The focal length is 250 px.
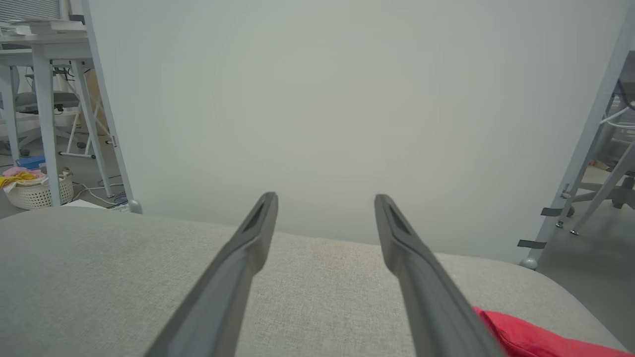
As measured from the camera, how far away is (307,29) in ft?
1.70

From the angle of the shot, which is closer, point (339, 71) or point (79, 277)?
point (79, 277)

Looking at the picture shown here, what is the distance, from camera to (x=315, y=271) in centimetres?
35.7

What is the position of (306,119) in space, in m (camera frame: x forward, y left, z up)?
(0.586, 0.022, 0.140)

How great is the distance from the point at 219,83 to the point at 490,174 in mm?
678

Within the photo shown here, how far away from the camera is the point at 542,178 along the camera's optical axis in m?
0.53

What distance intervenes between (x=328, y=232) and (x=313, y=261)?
0.998ft

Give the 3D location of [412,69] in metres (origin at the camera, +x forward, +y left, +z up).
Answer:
(0.503, -0.202, 0.226)

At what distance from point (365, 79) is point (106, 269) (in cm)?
56.5

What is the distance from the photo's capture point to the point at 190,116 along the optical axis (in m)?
0.65

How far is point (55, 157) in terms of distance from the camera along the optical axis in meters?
1.01

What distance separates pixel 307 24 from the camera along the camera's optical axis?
1.684ft

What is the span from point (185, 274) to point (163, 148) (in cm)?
50.2

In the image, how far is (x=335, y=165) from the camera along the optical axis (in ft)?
2.01

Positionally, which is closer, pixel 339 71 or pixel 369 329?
pixel 369 329

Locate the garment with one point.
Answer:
(526, 337)

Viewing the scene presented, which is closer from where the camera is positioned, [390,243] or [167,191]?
[390,243]

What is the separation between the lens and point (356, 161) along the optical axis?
59.8 centimetres
